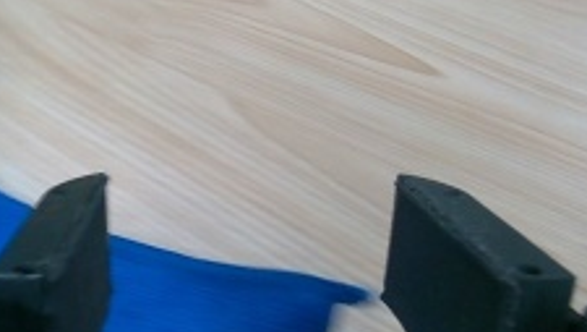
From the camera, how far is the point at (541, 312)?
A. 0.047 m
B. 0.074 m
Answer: B.
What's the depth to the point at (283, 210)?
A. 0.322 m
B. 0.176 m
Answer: B.
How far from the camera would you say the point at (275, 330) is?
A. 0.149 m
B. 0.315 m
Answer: A.
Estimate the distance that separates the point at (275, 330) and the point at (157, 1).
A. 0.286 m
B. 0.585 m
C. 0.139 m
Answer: C.
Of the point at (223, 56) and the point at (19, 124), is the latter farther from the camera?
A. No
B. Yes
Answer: A.
